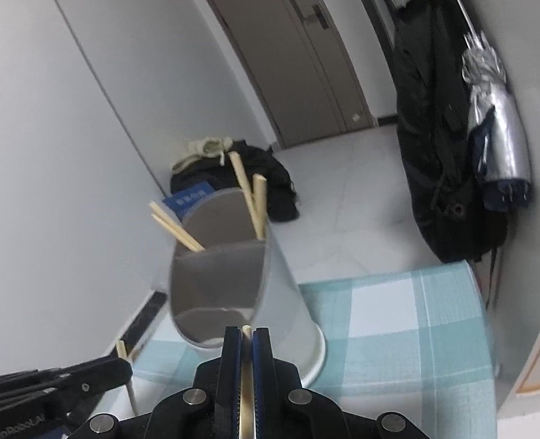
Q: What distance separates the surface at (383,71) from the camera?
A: Around 2.01 m.
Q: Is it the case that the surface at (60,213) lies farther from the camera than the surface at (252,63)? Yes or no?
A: No.
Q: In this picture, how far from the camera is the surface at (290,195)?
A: Its depth is about 1.58 m.
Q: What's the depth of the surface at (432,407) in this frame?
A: Somewhere near 0.18 m.
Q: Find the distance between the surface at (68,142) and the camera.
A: About 1.00 m from the camera.
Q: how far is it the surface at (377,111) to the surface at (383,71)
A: That's roughly 0.35 m.
